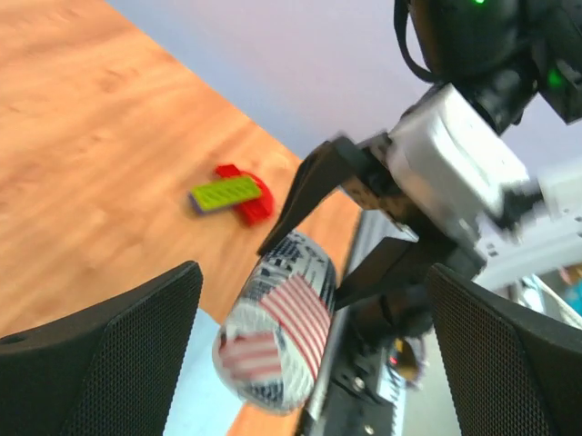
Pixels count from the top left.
Give the depth of the point at (176, 248) relative to the camera. Give it in cm. Round it. Return JSON.
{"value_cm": 46}
Tell me if the point at (321, 252) is farther away than the point at (510, 393). Return JSON.
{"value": true}
Please give distance of the point at (91, 153) from the point at (212, 174). Give it in cm. Round it. Return JSON.
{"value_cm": 15}
